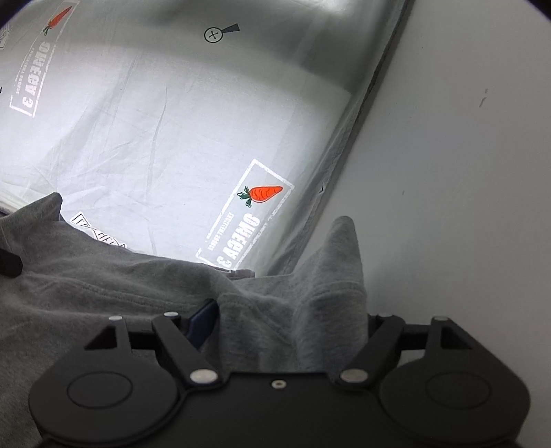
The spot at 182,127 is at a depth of 34.0 cm.
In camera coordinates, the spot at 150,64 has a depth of 27.8 cm.
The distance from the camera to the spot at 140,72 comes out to 28.1 cm.
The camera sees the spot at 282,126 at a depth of 36.8 cm.
